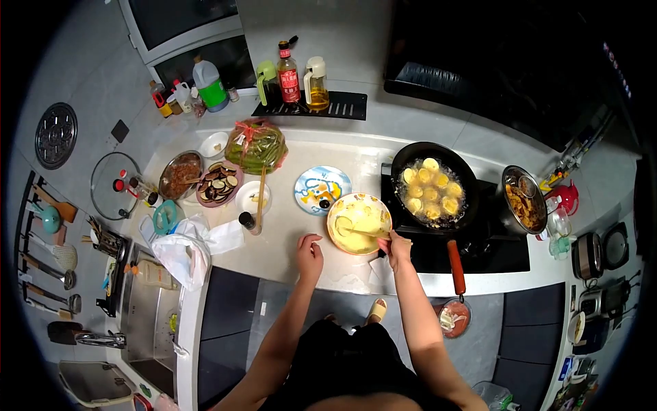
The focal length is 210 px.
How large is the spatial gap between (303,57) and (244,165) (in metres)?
0.466

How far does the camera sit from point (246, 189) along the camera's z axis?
77.6 centimetres

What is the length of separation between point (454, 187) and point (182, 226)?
100.4cm

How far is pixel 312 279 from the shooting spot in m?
0.483

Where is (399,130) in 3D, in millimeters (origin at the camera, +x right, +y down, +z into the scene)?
(280, -304, 762)

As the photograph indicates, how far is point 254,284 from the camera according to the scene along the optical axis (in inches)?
51.02

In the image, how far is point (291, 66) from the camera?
1.866 feet

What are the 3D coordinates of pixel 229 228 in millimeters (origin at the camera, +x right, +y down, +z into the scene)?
(-373, 79, 733)

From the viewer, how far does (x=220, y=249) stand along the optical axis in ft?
2.281

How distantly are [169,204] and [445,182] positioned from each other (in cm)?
110.0

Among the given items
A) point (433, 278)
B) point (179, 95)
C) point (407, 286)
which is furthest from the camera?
point (179, 95)

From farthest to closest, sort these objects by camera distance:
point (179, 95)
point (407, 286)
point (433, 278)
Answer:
point (179, 95) > point (433, 278) > point (407, 286)

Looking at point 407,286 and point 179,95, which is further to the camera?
point 179,95

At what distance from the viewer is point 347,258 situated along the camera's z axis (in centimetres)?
67.1

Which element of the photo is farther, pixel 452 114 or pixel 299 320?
pixel 452 114

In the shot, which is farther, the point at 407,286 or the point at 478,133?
the point at 478,133

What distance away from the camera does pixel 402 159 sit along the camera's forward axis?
26.40 inches

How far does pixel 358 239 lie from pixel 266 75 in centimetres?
62.7

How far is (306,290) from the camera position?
0.465 meters

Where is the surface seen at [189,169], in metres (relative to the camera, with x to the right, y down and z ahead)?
(-0.652, -0.177, 0.822)

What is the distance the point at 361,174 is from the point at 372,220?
0.213 meters

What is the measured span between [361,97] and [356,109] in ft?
0.186

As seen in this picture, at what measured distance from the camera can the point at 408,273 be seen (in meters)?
0.449
